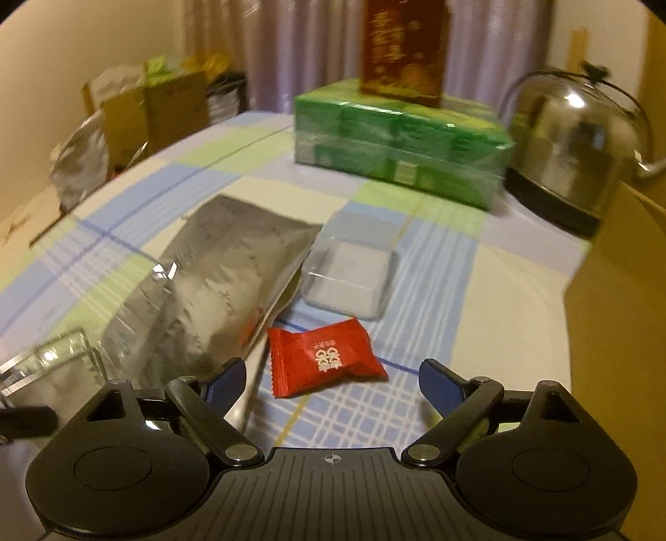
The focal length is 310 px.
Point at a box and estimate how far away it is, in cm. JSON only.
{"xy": [406, 38], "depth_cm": 27.3}
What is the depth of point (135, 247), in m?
0.264
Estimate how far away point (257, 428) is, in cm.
15.8
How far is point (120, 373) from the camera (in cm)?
14.6
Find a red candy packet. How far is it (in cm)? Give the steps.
Position in the image: (311, 359)
Edges: (271, 363), (371, 351)
Size in pixels = √((371 − 271)² + (363 − 351)²) = 101 px
Physical size ≈ 6.0 cm
Depth = focal length × physical size / size in pixels = 310 × 6.0 / 101 = 18.4 cm
